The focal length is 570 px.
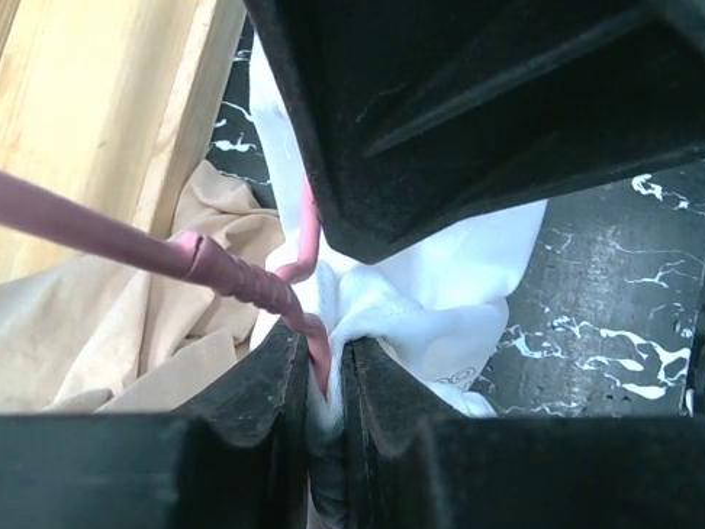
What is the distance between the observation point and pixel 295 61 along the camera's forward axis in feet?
0.239

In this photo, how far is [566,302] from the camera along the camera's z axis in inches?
15.98

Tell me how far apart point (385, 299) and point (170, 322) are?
26.2 cm

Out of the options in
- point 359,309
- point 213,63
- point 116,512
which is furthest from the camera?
point 213,63

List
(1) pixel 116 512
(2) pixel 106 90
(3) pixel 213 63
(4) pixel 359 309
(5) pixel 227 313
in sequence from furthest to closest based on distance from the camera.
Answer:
(2) pixel 106 90
(3) pixel 213 63
(5) pixel 227 313
(4) pixel 359 309
(1) pixel 116 512

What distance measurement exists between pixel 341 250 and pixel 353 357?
0.024m

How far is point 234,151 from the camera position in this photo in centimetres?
45.8

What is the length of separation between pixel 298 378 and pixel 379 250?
1.32 inches

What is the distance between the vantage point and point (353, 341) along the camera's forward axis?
11.5 cm

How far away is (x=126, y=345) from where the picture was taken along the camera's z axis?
0.338m

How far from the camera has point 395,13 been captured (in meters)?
0.071

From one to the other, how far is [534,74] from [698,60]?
0.72 inches

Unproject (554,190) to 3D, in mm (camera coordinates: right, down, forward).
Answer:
(30, -11, 86)

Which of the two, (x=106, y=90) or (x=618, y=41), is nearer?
(x=618, y=41)

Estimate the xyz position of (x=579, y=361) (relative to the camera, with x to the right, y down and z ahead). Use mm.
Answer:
(157, 67, 399)

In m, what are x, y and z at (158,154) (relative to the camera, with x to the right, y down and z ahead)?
(-0.142, -0.081, 0.410)

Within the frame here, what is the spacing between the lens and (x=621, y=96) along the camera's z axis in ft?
0.252

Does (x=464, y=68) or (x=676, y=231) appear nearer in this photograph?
(x=464, y=68)

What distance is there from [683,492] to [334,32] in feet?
0.208

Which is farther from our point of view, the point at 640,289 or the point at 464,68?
the point at 640,289

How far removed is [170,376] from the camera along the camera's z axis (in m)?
0.236

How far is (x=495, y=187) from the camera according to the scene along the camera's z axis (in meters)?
0.094

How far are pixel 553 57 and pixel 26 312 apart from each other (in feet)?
1.215
